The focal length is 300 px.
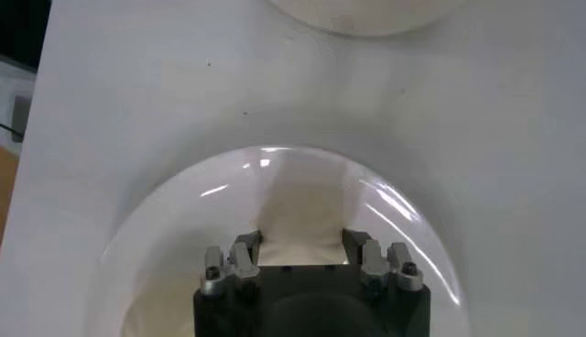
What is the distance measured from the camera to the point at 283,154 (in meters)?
0.256

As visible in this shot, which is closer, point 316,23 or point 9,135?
point 316,23

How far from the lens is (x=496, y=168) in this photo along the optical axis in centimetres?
28.6

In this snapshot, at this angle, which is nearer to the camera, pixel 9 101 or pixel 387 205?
pixel 387 205

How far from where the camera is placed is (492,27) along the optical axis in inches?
11.79

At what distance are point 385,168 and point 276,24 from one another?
0.574ft

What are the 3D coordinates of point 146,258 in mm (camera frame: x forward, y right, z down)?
(254, -126, 72)

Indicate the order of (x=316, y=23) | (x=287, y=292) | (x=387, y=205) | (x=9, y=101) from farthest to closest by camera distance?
(x=9, y=101), (x=316, y=23), (x=387, y=205), (x=287, y=292)

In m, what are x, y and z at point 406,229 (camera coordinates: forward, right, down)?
(0.260, 0.096, 0.048)

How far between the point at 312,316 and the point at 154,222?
181mm

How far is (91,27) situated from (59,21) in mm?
31

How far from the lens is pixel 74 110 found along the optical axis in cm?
28.2

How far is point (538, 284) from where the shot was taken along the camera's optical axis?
0.277m

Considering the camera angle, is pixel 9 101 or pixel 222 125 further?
pixel 9 101

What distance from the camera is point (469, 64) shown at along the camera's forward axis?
0.295 m

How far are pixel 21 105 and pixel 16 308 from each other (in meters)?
0.789

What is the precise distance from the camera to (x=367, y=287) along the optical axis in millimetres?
147

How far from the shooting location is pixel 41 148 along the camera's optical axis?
278 millimetres

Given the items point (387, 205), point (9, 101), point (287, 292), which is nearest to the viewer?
point (287, 292)

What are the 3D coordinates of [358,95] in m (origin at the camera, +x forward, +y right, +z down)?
(0.290, 0.061, -0.075)

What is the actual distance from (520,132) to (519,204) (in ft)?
0.230

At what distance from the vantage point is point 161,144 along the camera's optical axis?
28.1 cm

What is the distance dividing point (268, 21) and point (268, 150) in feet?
0.445
